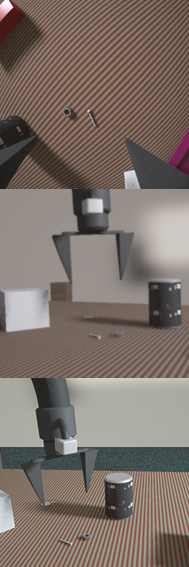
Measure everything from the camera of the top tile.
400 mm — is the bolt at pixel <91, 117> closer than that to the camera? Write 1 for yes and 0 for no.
1

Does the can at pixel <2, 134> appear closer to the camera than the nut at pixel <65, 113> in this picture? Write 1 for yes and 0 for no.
1

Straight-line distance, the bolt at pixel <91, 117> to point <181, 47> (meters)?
0.250 m

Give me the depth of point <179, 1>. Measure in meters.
Its depth is about 0.192 m.

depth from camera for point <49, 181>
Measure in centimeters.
Point <49, 181> sits about 27.1 cm away.

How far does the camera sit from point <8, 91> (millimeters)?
About 243 mm from the camera.

